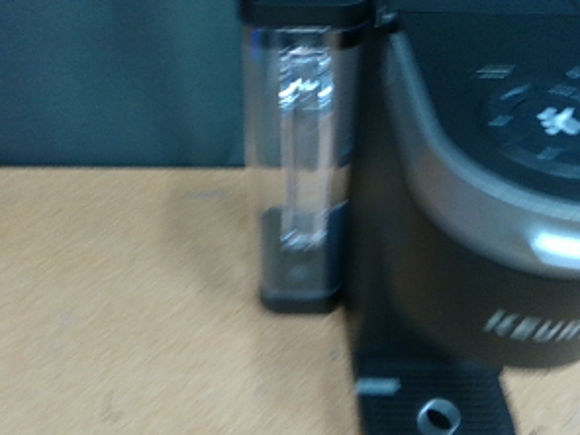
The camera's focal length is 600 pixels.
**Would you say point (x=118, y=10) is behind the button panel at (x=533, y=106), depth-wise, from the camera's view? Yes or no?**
Yes

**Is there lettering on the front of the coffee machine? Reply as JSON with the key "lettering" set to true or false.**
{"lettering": true}

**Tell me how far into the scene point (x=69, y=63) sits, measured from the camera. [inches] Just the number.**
24.2

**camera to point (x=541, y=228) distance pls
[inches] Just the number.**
9.0

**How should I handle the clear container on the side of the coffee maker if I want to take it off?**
Hold it steady with a gentle grip and lift it carefully, keeping it upright in case there is water inside.

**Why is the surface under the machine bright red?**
It isn't red; it's light tan.

